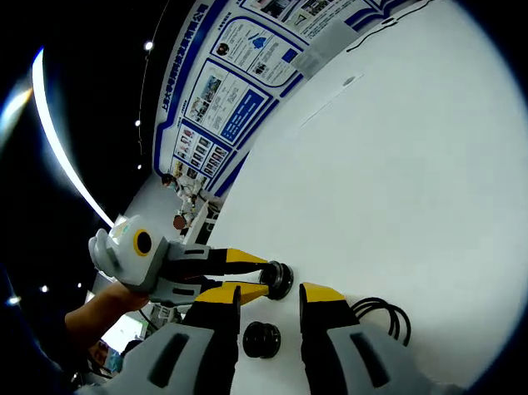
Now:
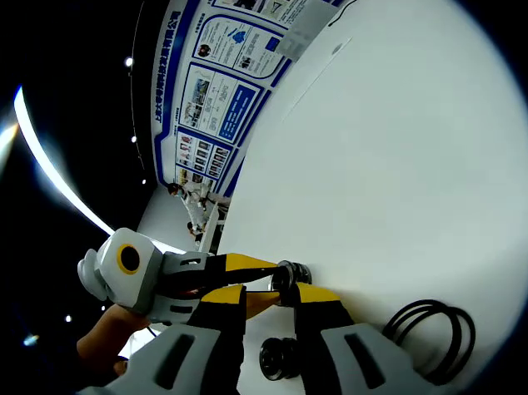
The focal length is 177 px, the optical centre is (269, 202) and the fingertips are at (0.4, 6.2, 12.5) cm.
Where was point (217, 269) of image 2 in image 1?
[218, 260]
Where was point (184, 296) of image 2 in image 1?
[186, 281]
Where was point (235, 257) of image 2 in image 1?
[234, 252]
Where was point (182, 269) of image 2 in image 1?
[186, 257]
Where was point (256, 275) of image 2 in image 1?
[250, 268]
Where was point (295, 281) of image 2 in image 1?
[282, 278]
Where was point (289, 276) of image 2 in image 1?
[277, 273]
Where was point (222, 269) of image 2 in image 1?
[223, 260]
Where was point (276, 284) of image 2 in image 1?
[265, 278]
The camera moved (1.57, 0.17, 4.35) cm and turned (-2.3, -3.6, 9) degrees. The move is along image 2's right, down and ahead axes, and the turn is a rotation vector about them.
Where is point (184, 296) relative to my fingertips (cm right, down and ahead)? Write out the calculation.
In image 1: (186, 281)
Lens distortion: too large to triangulate
Estimated depth ≈ 14.1 cm
Right of the camera ≈ -8.4 cm
Down from the camera ≈ 9.3 cm
From the fingertips = (right, down, depth) − fingertips = (-8.4, 9.3, 14.1) − (0.4, 6.2, 12.5) = (-8.8, 3.1, 1.6) cm
Between the fingers? no
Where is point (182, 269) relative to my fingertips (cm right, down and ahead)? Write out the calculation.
In image 1: (186, 257)
Lens distortion: too large to triangulate
Estimated depth ≈ 15.1 cm
Right of the camera ≈ -8.6 cm
Down from the camera ≈ 6.7 cm
From the fingertips = (right, down, depth) − fingertips = (-8.6, 6.7, 15.1) − (0.4, 6.2, 12.5) = (-9.0, 0.5, 2.6) cm
Between the fingers? no
